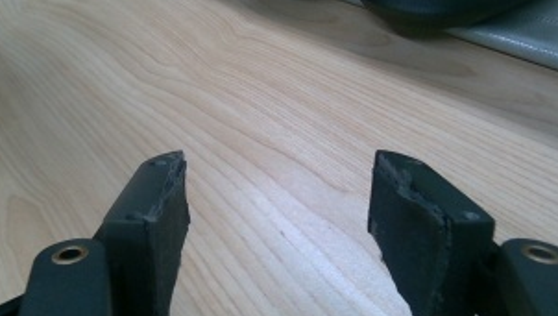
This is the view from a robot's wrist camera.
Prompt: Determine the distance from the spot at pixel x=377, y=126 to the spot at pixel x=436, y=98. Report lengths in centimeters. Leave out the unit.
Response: 3.3

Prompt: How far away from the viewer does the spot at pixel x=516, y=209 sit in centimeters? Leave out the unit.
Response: 16.7

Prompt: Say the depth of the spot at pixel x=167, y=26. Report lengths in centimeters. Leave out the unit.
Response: 30.3

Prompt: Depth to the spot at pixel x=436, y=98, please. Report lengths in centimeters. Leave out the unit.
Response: 20.8

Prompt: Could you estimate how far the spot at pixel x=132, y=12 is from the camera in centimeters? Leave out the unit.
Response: 32.8

